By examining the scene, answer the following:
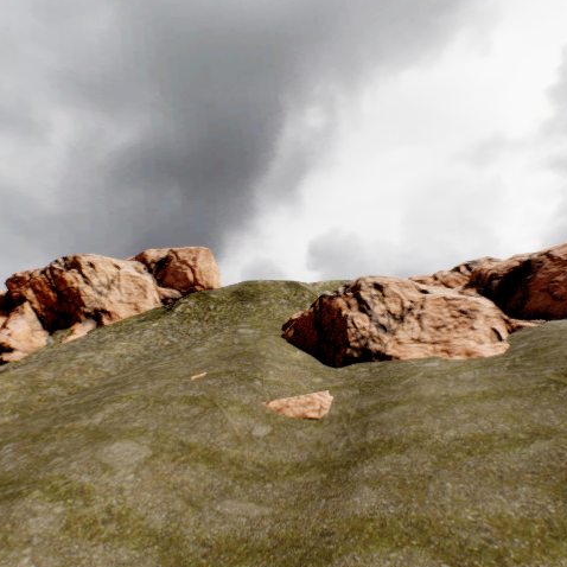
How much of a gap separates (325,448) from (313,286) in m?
40.4

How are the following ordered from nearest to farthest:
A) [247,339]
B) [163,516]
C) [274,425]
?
[163,516] → [274,425] → [247,339]

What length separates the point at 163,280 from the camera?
55.4 meters

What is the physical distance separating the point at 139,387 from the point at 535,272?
24772 millimetres

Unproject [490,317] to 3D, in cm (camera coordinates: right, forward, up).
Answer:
(1152, 2054, -190)

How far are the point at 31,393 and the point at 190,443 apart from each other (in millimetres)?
16323

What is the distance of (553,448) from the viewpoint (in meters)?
8.66

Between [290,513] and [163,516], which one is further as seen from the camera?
[163,516]

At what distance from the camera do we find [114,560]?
353 inches

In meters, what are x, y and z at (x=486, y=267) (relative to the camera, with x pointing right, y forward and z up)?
(14.47, 26.16, 1.11)

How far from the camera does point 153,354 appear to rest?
32.6m

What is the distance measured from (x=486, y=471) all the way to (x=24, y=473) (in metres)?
13.9

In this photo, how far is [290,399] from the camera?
17.0m

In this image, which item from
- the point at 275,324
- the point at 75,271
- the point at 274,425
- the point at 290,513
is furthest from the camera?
the point at 75,271

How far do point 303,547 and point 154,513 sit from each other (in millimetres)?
4573

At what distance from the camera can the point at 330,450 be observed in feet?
39.6

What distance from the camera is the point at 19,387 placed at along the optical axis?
1004 inches

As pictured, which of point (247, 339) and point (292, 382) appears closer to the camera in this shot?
point (292, 382)

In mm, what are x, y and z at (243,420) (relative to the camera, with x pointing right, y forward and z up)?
(-1544, 15392, -5458)

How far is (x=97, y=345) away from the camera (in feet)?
118

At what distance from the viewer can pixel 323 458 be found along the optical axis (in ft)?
38.4

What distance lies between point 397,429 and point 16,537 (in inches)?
399

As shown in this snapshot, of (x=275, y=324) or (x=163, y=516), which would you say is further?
(x=275, y=324)
